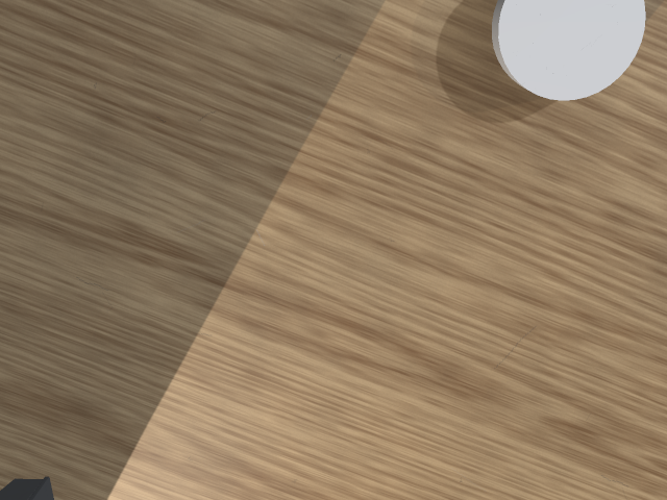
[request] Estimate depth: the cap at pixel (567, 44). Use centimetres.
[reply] 26.6 cm
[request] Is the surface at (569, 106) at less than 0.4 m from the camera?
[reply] yes
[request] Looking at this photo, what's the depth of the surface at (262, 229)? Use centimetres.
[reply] 33.1 cm
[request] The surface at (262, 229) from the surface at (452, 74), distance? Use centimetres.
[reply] 12.1 cm
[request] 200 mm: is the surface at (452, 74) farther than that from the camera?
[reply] yes
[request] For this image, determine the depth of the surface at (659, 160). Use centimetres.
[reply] 29.9 cm
